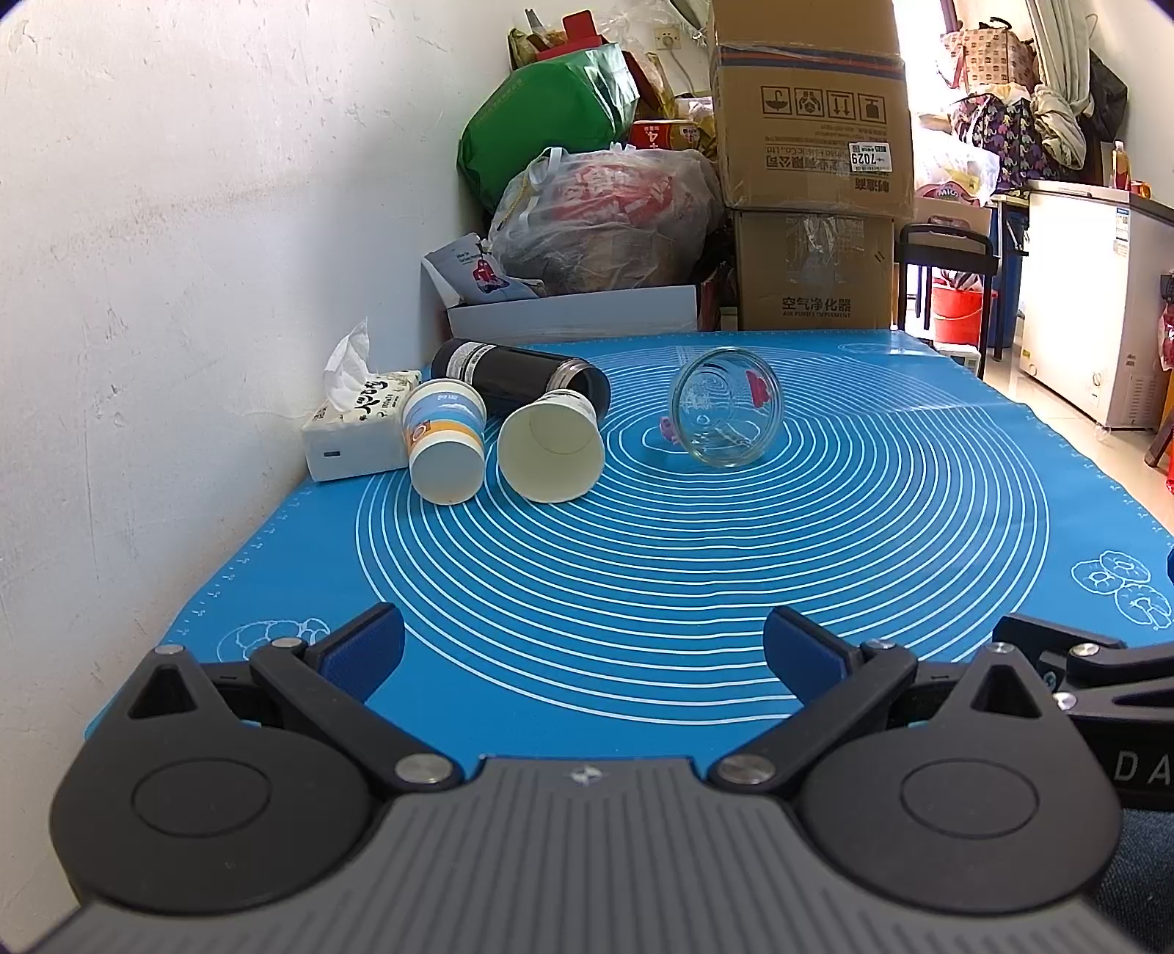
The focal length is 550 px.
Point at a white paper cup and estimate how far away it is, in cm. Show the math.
Location: (550, 454)
Opposite edges: (497, 461), (600, 436)
Apparent size = √((600 − 497)² + (461 − 436)²) = 106 px
Real size ≈ 6.8 cm
Distance from the camera = focal length × real size / apparent size = 550 × 6.8 / 106 = 35.3 cm
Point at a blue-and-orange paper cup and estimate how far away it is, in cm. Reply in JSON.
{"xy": [444, 448], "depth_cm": 35.1}
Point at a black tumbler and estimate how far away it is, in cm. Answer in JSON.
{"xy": [517, 374], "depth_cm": 45.6}
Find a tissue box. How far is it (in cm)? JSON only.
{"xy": [356, 433], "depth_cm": 41.3}
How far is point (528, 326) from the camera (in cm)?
75.2
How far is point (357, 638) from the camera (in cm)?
11.3
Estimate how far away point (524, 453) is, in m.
0.35
